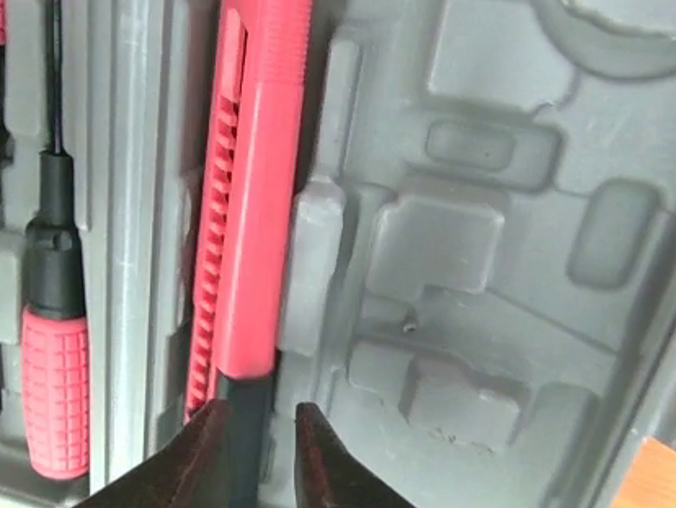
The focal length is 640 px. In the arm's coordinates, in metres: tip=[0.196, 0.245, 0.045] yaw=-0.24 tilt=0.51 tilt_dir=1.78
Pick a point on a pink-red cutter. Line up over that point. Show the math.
Pink-red cutter: pixel (263, 144)
Spot straight below the gripper: (284, 378)
Error right in the image ≈ -0.002 m
Error up in the image ≈ 0.060 m
Image right, in the arm's axes = (cos(yaw), sin(yaw)) = (cos(-0.24), sin(-0.24)) = (0.971, -0.238)
Image up, in the arm's axes = (-sin(yaw), cos(yaw)) = (0.238, 0.971)
Move = error right · image right + error up · image up = -0.002 · (0.971, -0.238) + 0.060 · (0.238, 0.971) = (0.012, 0.059) m
New position = tip + move = (0.196, 0.245) + (0.012, 0.059) = (0.208, 0.304) m
Distance to move = √(0.012² + 0.059²) = 0.060 m
Already lined up (within 0.02 m)? 0.060 ≥ 0.02, so no
